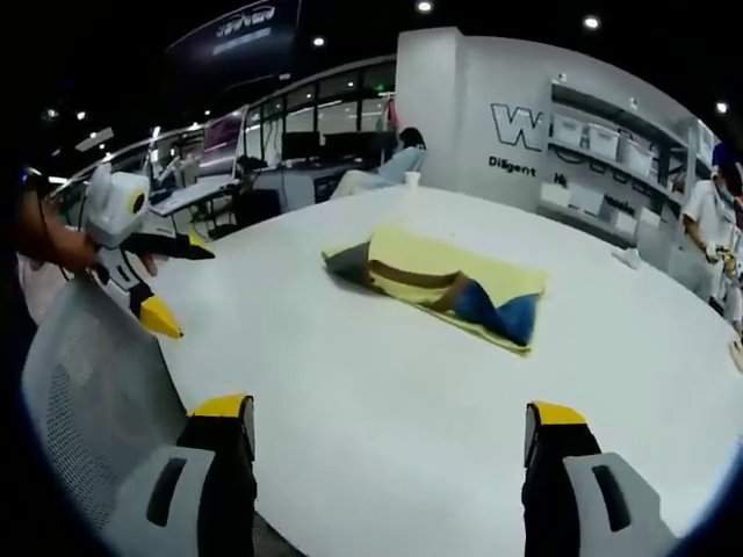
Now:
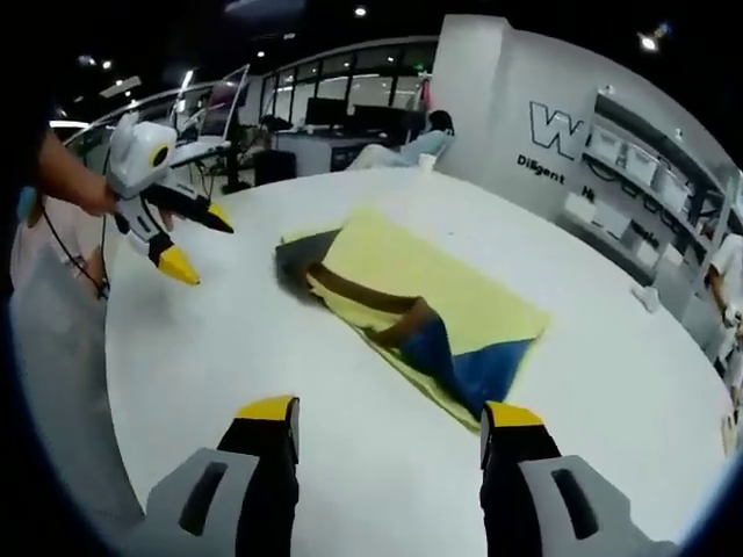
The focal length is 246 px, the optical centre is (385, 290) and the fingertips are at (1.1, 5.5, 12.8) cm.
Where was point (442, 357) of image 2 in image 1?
[487, 309]
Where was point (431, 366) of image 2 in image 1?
[479, 317]
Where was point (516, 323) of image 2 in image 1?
[527, 283]
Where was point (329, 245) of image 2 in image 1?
[367, 253]
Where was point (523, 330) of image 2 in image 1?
[532, 287]
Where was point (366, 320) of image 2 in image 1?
[422, 297]
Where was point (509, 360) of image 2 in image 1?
[528, 308]
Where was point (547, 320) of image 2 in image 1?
[546, 278]
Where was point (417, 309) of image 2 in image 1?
[458, 280]
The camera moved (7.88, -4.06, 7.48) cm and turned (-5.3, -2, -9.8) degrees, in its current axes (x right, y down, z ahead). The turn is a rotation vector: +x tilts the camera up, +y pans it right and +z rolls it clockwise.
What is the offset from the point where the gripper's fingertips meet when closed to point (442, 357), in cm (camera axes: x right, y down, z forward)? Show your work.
Same point in image 1: (487, 309)
Lens distortion: small
With the camera's turn undone = (487, 309) rotated by (5.3, 2, 9.8) degrees = (494, 304)
Shift in y = 304 − 357 = -53 px
Pixels from centre = 304 − 290 = 14 px
Depth = (focal length × move down − pixels from centre × move ahead) / shift = (246 × (-4.06) − 14 × 7.48) / (-53) = (-998.76 − 104.72) / (-53) = -1103.48 / (-53) = 20.8 cm
Right of the camera ≈ 5.0 cm
Down from the camera ≈ 6.0 cm
From the fingertips = (right, down, depth) − fingertips = (5.0, 6.0, 20.8) − (1.1, 5.5, 12.8) = (3.9, 0.5, 8.0) cm
Between the fingers? no
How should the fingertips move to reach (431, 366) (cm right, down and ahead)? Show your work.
Same point in image 1: (479, 317)
Lens distortion: small
With the camera's turn undone = (479, 317) rotated by (5.3, 2, 9.8) degrees = (484, 311)
Shift in y = 311 − 366 = -55 px
Pixels from centre = 311 − 290 = 21 px
Depth = (focal length × move down − pixels from centre × move ahead) / shift = (246 × (-4.06) − 21 × 7.48) / (-55) = (-998.76 − 157.08) / (-55) = -1155.84 / (-55) = 21.0 cm
Right of the camera ≈ 4.1 cm
Down from the camera ≈ 6.8 cm
From the fingertips = (right, down, depth) − fingertips = (4.1, 6.8, 21.0) − (1.1, 5.5, 12.8) = (3.0, 1.3, 8.2) cm
Between the fingers? no
